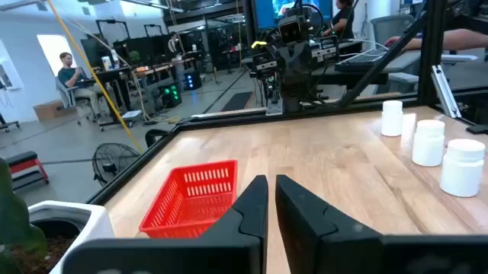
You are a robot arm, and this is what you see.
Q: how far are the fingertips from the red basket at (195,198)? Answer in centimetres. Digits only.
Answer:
32.5
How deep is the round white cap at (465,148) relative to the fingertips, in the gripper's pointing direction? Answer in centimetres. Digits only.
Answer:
18.9
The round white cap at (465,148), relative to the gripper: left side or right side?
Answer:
right
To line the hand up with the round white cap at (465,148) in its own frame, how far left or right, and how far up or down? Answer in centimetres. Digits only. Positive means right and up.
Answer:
[26.5, -6.0]
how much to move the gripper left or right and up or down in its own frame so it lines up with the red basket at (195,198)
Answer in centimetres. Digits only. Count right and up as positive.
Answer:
[-9.5, -17.6]
